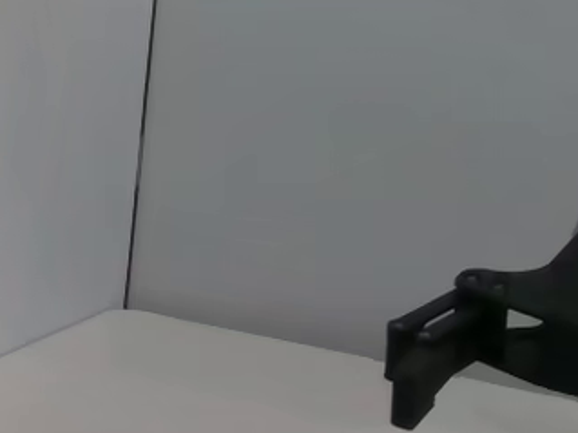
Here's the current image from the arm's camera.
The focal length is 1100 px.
Question: Checking: how far is the point at (203, 406) from my camera right now? In cm, please.
Answer: That's 73.0 cm.

Question: Can you tell if the point at (37, 67) is closer to the camera than the point at (151, 283)?
Answer: yes

Question: How far is the point at (383, 160) from where the picture was taken? In cm, please.
Answer: The depth is 87.9 cm.

Question: Is the point at (272, 350) more remote from the camera than the point at (48, 412)?
Answer: yes

